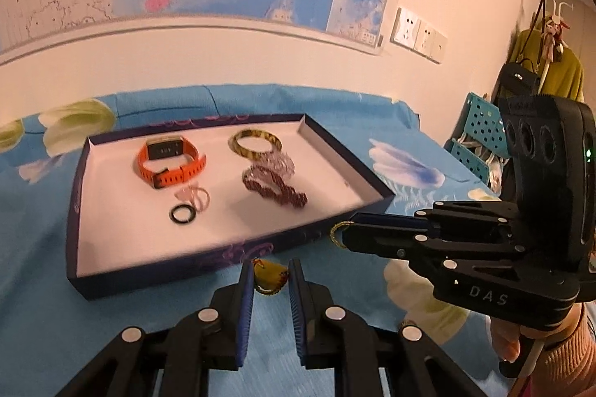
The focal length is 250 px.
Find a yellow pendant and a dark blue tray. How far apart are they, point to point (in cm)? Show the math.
Yellow pendant: pixel (270, 276), depth ~ 12.0 cm
Dark blue tray: pixel (78, 199), depth ~ 17.4 cm
Difference across the image ~ 17.0 cm
Depth difference = 17.4 - 12.0 = 5.4 cm
Straight-line distance = sqrt(difference across the image**2 + depth difference**2) = sqrt(17.0**2 + 5.4**2) = 17.8 cm
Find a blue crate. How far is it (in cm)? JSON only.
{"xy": [477, 130], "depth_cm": 71.3}
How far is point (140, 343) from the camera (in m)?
0.061
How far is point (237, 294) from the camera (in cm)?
9.2
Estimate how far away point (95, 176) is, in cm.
22.6
